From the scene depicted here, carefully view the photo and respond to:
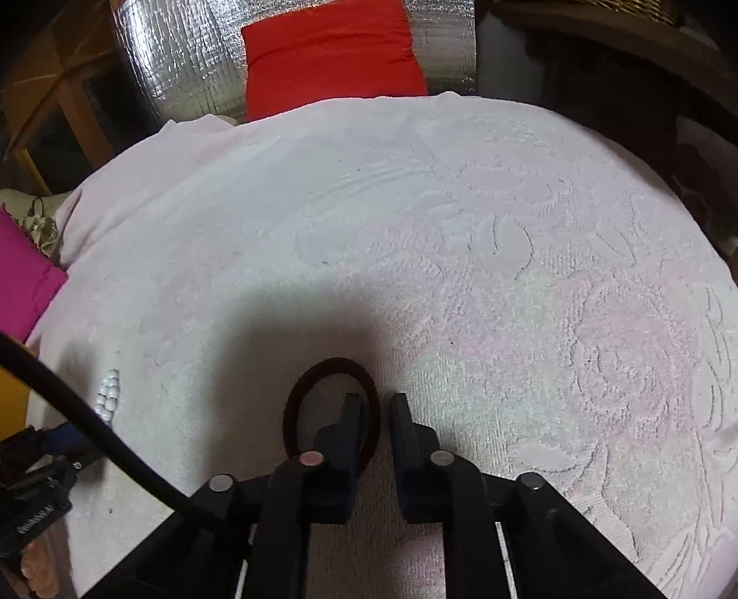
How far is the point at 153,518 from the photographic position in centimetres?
9.6

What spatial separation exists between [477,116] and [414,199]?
248 millimetres

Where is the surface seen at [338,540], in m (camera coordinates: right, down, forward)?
(-0.013, 0.098, 0.091)

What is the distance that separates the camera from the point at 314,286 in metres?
0.17

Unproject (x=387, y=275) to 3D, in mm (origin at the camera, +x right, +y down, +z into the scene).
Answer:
(11, -14, 169)

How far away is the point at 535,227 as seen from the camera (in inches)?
7.20

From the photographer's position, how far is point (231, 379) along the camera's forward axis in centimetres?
14.3

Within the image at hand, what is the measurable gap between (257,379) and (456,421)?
3.94 inches

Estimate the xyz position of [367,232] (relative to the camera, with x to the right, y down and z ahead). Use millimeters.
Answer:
(-1, -45, 194)

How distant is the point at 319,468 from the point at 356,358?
2.87 inches

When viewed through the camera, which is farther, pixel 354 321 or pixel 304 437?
pixel 354 321

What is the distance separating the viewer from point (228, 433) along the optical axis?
125 mm

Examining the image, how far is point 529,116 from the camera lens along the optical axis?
13.46 inches

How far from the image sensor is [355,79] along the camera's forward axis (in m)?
0.49

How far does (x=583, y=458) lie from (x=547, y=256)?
4.93 inches

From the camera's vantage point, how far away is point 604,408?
0.348ft

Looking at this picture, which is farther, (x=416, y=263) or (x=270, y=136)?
(x=270, y=136)

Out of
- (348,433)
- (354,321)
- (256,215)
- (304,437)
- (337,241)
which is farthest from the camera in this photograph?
(256,215)

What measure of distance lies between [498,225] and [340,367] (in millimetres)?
142

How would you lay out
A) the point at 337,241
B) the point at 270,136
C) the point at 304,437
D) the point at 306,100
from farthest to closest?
the point at 306,100
the point at 270,136
the point at 337,241
the point at 304,437

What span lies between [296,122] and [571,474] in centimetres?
50.7

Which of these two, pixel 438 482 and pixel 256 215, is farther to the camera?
pixel 256 215

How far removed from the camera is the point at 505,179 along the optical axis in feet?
0.73
